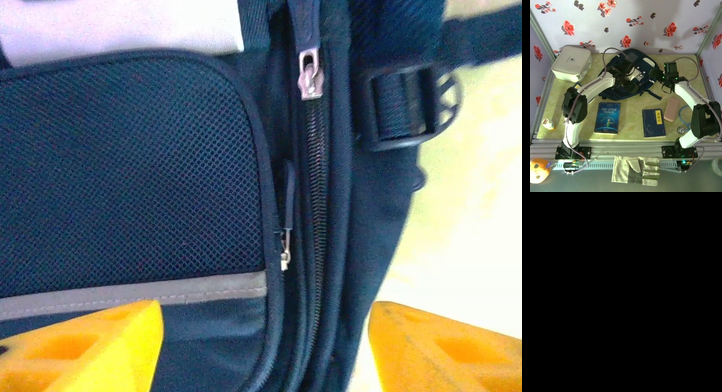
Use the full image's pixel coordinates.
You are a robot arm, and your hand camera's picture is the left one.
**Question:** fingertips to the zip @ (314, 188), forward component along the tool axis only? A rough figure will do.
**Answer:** 5 centimetres

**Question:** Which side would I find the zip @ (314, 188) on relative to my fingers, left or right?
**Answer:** right

